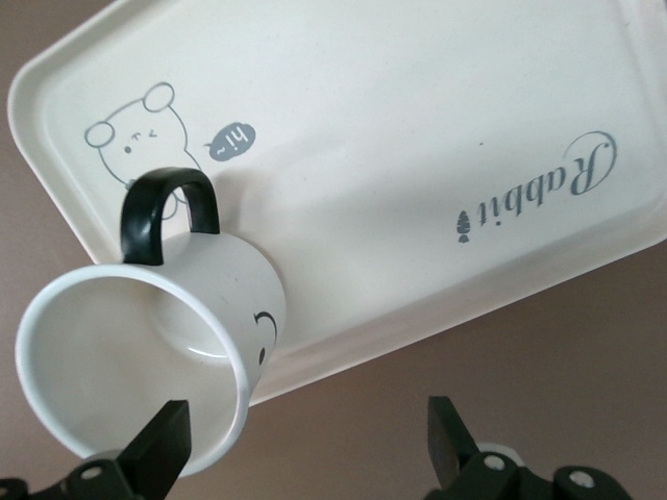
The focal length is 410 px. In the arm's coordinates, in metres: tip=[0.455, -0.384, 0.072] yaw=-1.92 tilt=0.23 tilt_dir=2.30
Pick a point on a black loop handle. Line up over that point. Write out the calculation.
Black loop handle: pixel (149, 193)
Spot straight below the gripper: (332, 324)
Error right in the image ≈ -0.063 m
Error up in the image ≈ 0.087 m
Image right, in the arm's axes = (cos(yaw), sin(yaw)) = (cos(-1.92), sin(-1.92)) = (-0.342, -0.940)
Image up, in the arm's axes = (-sin(yaw), cos(yaw)) = (0.940, -0.342)
Move = error right × image right + error up × image up = -0.063 × (-0.342, -0.940) + 0.087 × (0.940, -0.342) = (0.103, 0.029) m
Goal = tip + move = (0.455, -0.384) + (0.103, 0.029) = (0.558, -0.355) m
Distance to move = √(0.103² + 0.029²) = 0.107 m
Already lined up (within 0.02 m)? 0.107 ≥ 0.02, so no
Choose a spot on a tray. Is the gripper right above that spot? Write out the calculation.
Tray: pixel (431, 160)
Spot straight below the gripper: (332, 324)
Error right in the image ≈ 0.053 m
Error up in the image ≈ 0.093 m
Image right, in the arm's axes = (cos(yaw), sin(yaw)) = (cos(-1.92), sin(-1.92)) = (-0.342, -0.940)
Image up, in the arm's axes = (-sin(yaw), cos(yaw)) = (0.940, -0.342)
Move = error right × image right + error up × image up = 0.053 × (-0.342, -0.940) + 0.093 × (0.940, -0.342) = (0.069, -0.082) m
Goal = tip + move = (0.455, -0.384) + (0.069, -0.082) = (0.524, -0.466) m
Distance to move = √(0.069² + (-0.082)²) = 0.107 m
Lined up (within 0.02 m)? 0.107 ≥ 0.02, so no
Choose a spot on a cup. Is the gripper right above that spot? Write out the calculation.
Cup: pixel (181, 322)
Spot straight below the gripper: (332, 324)
Error right in the image ≈ -0.086 m
Error up in the image ≈ 0.005 m
Image right, in the arm's axes = (cos(yaw), sin(yaw)) = (cos(-1.92), sin(-1.92)) = (-0.342, -0.940)
Image up, in the arm's axes = (-sin(yaw), cos(yaw)) = (0.940, -0.342)
Move = error right × image right + error up × image up = -0.086 × (-0.342, -0.940) + 0.005 × (0.940, -0.342) = (0.034, 0.079) m
Goal = tip + move = (0.455, -0.384) + (0.034, 0.079) = (0.489, -0.305) m
Distance to move = √(0.034² + 0.079²) = 0.086 m
Lined up (within 0.02 m)? 0.086 ≥ 0.02, so no
